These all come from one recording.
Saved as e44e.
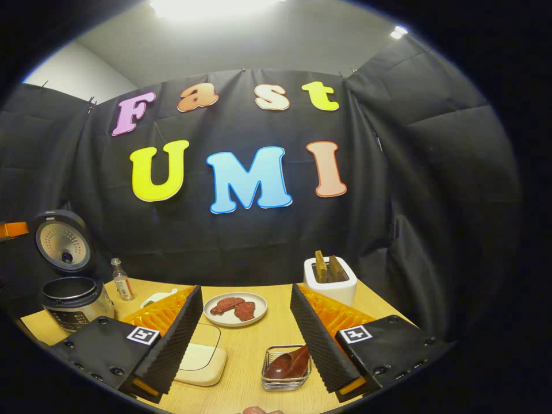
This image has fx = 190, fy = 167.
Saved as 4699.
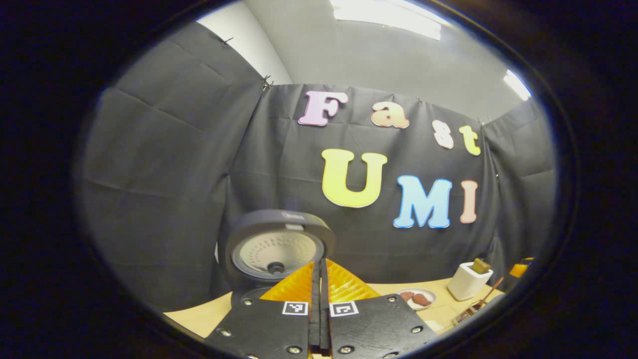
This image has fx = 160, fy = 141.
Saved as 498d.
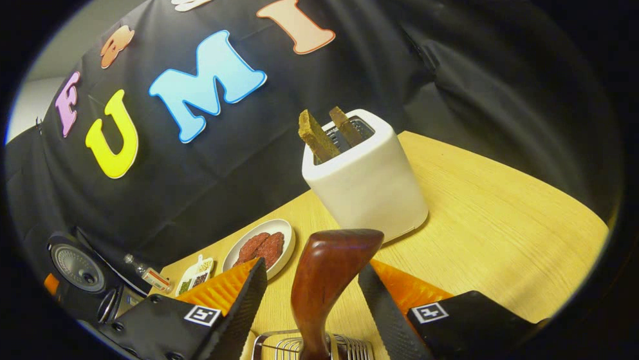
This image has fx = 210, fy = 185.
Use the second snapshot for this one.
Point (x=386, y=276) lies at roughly 27in from the camera.
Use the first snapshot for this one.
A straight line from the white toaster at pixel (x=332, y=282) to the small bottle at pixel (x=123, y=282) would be 27in long.
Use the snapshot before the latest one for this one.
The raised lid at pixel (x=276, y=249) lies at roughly 12in from the camera.
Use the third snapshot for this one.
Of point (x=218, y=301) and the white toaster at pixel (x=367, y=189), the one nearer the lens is point (x=218, y=301).
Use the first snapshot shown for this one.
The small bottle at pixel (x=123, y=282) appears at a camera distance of 17in.
